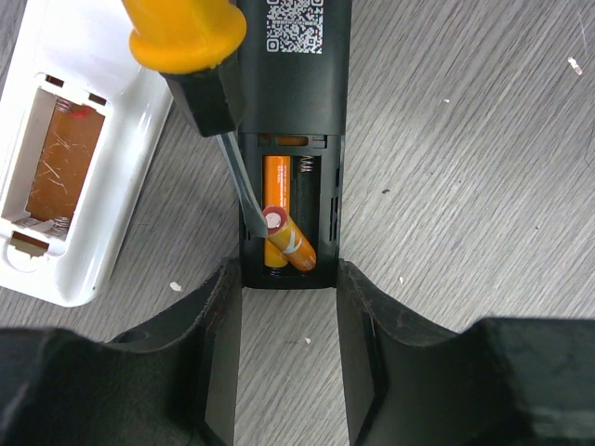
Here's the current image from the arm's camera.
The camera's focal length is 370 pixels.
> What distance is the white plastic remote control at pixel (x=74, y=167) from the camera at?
129 mm
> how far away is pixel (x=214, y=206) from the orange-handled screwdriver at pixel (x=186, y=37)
97 mm
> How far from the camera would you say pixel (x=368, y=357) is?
75 mm
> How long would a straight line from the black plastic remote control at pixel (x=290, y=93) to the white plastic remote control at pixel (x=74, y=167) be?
81 mm
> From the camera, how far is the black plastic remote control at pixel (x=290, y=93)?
126 mm
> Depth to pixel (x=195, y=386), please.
68 mm
